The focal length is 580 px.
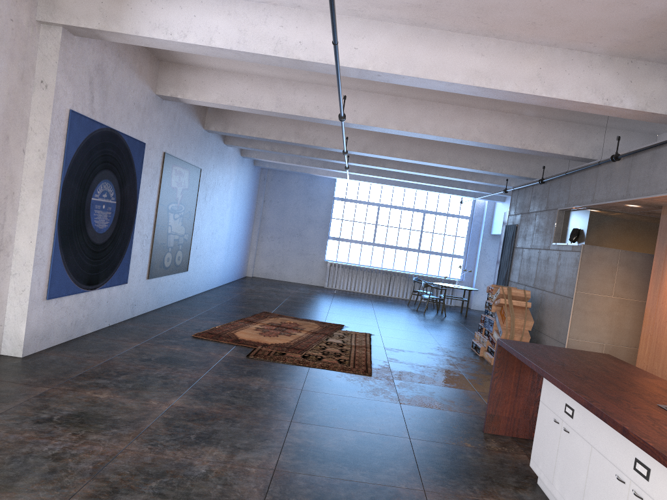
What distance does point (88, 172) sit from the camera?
22.8 ft

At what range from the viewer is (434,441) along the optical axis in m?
5.32

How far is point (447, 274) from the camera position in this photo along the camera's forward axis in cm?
1925

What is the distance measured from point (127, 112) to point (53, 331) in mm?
3084

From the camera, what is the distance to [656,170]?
21.6 ft

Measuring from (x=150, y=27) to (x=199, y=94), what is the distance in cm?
290

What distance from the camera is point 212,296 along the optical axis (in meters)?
12.8

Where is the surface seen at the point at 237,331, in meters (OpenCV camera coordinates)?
(-1.90, 1.08, 9.10)

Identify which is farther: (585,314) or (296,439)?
(585,314)

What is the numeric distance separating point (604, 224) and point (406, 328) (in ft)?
16.2

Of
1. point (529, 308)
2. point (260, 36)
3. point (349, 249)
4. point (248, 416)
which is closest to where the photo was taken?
point (248, 416)

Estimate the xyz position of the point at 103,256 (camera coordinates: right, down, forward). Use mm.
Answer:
(-3397, -77, 7689)

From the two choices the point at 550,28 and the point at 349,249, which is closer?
the point at 550,28

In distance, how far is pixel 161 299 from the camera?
10.5 metres

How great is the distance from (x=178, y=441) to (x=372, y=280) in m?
14.6

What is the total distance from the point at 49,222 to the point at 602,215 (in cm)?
737

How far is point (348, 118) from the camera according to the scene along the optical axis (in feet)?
28.7

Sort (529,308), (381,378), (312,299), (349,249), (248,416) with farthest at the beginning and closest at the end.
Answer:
(349,249) → (312,299) → (529,308) → (381,378) → (248,416)

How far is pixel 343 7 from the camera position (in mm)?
5643

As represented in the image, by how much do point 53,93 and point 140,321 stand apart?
394 cm

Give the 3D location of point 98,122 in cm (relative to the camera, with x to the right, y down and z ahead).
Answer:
(-314, -169, 698)

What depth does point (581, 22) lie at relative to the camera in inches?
205
